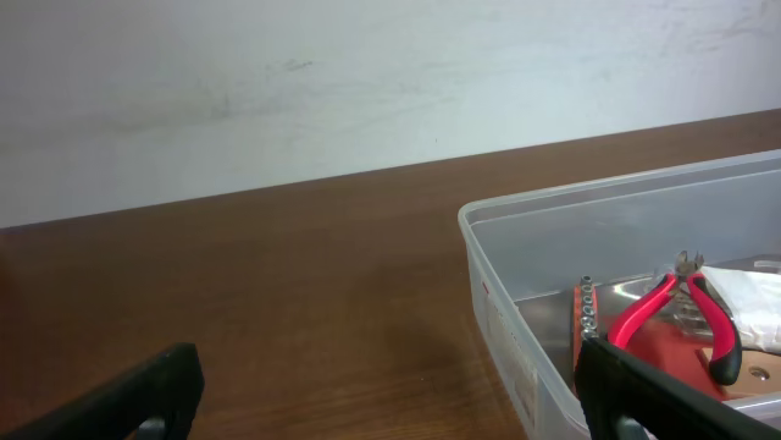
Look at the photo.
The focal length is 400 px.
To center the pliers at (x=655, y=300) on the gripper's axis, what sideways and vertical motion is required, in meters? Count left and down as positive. [-0.187, 0.100]
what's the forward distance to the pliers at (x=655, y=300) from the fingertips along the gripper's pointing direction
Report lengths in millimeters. 155
